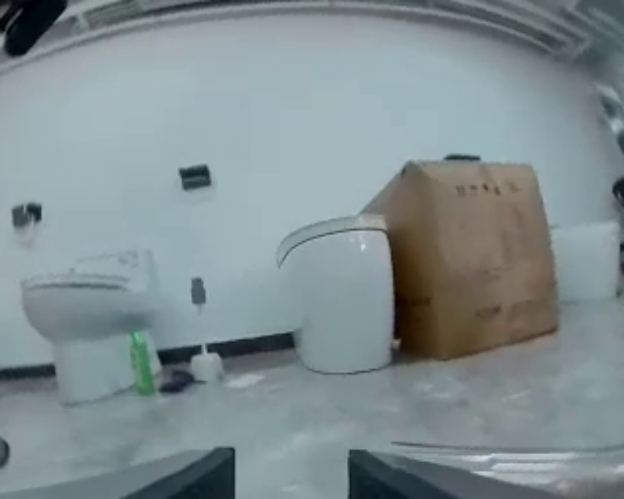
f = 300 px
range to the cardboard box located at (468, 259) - 0.92 meters.
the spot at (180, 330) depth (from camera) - 1.53 meters.
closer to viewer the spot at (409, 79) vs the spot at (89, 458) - The spot at (89, 458).
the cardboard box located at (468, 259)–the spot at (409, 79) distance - 1.84 meters.
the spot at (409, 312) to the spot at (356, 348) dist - 0.28 meters.
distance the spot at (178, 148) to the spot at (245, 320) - 1.13 meters.
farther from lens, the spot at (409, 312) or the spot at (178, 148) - The spot at (178, 148).
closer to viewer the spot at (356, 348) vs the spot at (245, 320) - The spot at (356, 348).
